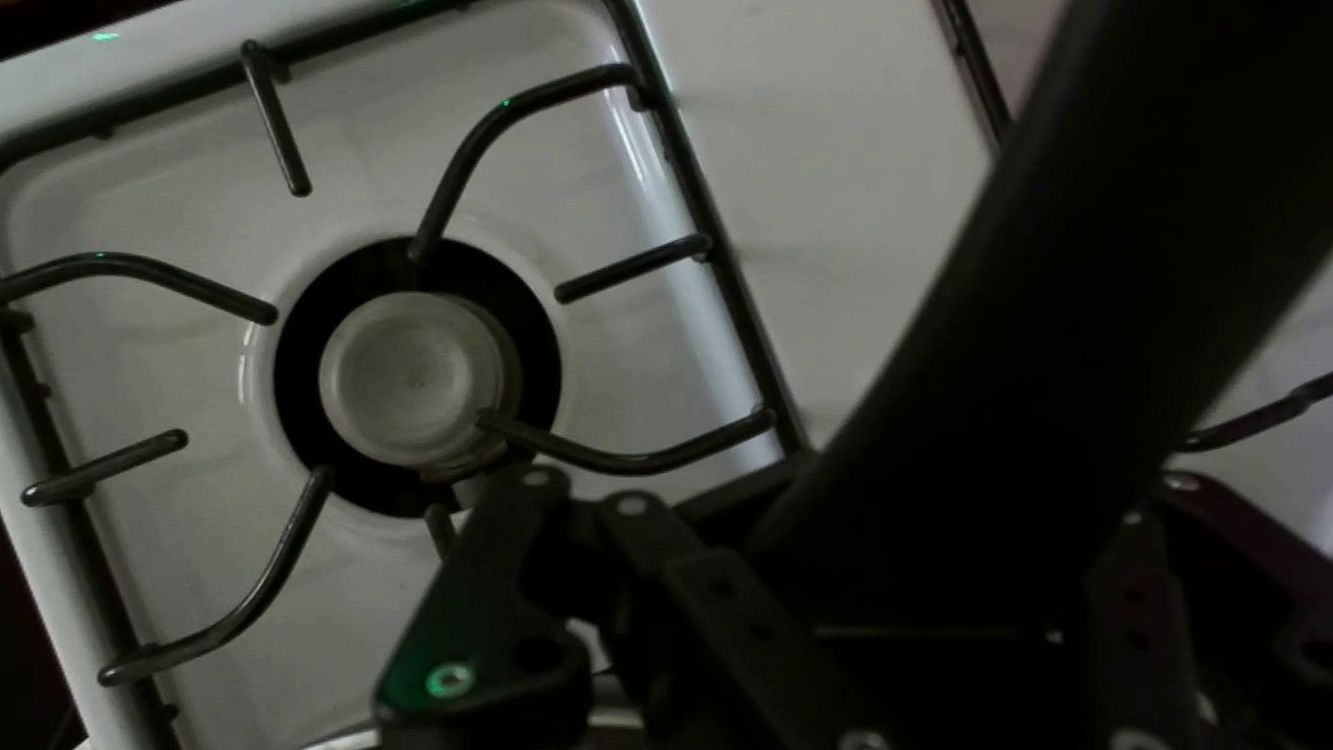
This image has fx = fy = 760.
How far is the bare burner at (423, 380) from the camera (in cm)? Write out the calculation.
Actual size ~ 6.3 cm
Edges: (389, 465), (458, 296)
Size in the image = sqrt((458 - 389)**2 + (465 - 296)**2) = 183 px
Depth = focal length * actual size / size in the image = 760 * 6.3 / 183 = 26.2 cm
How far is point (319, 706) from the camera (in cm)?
26.9
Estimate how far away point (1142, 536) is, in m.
0.105
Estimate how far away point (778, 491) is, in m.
0.126
